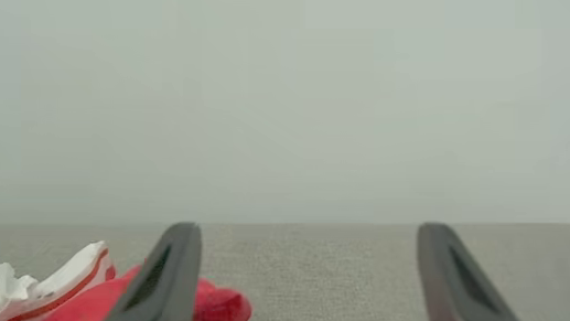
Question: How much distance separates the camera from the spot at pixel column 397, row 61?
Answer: Around 0.602 m.

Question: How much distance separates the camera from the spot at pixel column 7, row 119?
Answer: Around 0.646 m.

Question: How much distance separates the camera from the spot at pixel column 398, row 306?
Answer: Around 0.353 m.

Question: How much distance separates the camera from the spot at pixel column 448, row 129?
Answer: Around 0.624 m.

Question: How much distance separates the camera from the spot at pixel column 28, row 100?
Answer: Around 0.638 m.

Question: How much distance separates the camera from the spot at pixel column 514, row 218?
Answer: Around 0.656 m.

